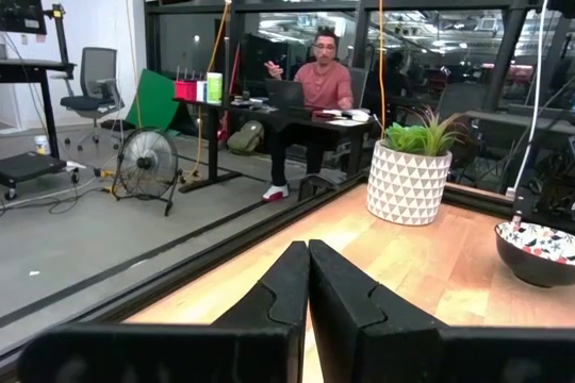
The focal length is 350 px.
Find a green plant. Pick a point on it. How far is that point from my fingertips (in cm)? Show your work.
Where the fingertips would meet: pixel (308, 255), depth ≈ 11.0 cm
Green plant: pixel (428, 138), depth ≈ 58.1 cm
Ahead = object depth - fingertip depth = 58.1 - 11.0 = 47.1 cm
Right of the fingertips ≈ 24.7 cm
Down from the fingertips ≈ -11.5 cm
Straight-line distance = √(ahead² + right² + down²) = √(47.1² + 24.7² + (-11.5)²) = 54.4 cm
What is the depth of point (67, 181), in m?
2.86
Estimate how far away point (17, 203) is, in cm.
241.5
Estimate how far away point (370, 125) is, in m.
2.13
